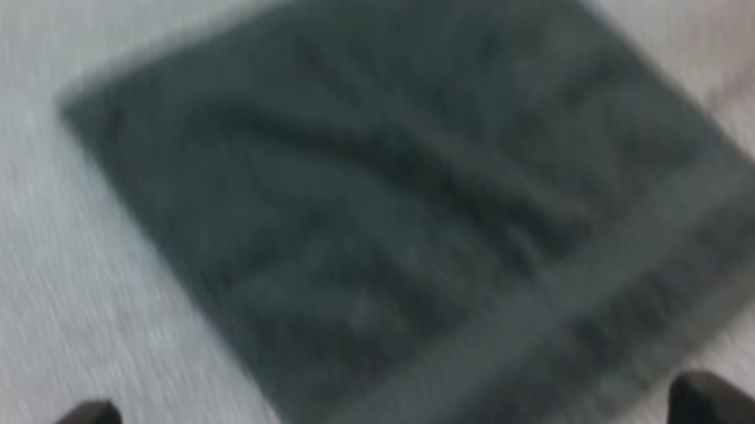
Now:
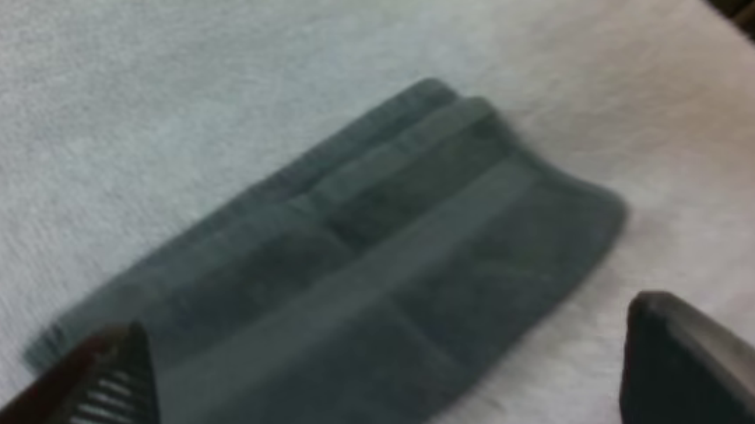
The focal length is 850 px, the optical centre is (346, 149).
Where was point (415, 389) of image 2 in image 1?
[461, 253]
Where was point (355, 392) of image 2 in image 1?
[404, 258]
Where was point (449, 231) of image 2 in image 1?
[498, 94]
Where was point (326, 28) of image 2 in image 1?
out of view
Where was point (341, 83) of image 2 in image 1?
out of view
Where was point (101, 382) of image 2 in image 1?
on the gripper
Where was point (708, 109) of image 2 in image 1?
out of view
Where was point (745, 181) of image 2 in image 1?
out of view
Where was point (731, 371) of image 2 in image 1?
on the gripper
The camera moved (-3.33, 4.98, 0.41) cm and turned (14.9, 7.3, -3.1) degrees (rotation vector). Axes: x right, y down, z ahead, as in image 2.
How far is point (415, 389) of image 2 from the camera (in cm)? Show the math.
Same point in image 1: (461, 253)
Lens distortion: small
With the camera's turn undone = (461, 253) rotated by (-14.9, -7.3, 3.1) degrees = (343, 492)
Parallax in y = 492 - 389 = 103 px
Pixels from centre = 492 - 149 = 343 px
Depth = (focal length * move down - pixels from centre * move ahead) / parallax = (850 * 4.98 - 343 * 0.41) / 103 = (4233 - 140.63) / 103 = 4092.37 / 103 = 39.7 cm
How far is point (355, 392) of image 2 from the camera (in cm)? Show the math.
Same point in image 1: (404, 258)
Lens distortion: small
With the camera's turn undone = (404, 258) rotated by (-14.9, -7.3, 3.1) degrees = (283, 496)
Parallax in y = 496 - 392 = 104 px
Pixels from centre = 496 - 149 = 347 px
Depth = (focal length * move down - pixels from centre * move ahead) / parallax = (850 * 4.98 - 347 * 0.41) / 104 = (4233 - 142.27) / 104 = 4090.73 / 104 = 39.3 cm
